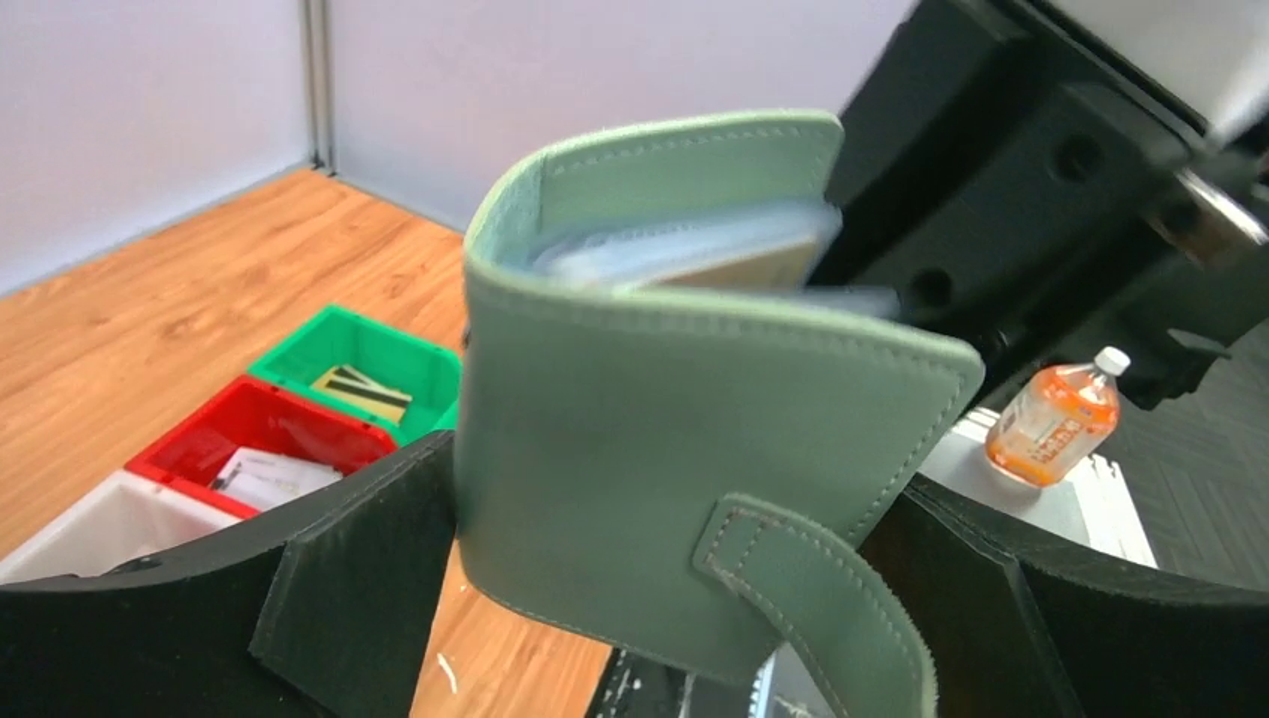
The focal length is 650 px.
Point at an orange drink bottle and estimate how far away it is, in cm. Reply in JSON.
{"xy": [1060, 418], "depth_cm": 78.3}
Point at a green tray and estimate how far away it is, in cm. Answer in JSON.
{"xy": [341, 337], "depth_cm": 65.9}
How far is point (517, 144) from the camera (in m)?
0.926
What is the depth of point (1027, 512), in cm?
82.1
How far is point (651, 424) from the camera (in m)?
0.092
